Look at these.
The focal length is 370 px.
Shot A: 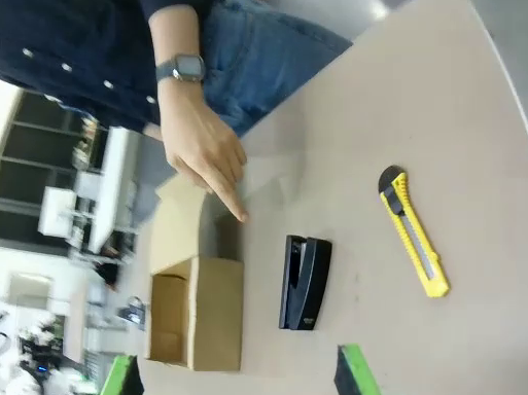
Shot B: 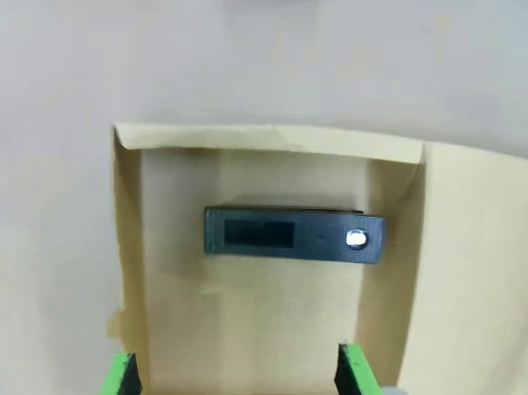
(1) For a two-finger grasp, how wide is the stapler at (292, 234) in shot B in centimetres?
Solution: 3.5 cm
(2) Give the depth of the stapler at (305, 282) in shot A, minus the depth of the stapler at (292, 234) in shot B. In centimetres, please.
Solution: 17.2 cm
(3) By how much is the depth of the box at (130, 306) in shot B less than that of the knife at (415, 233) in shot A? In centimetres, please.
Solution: 8.3 cm
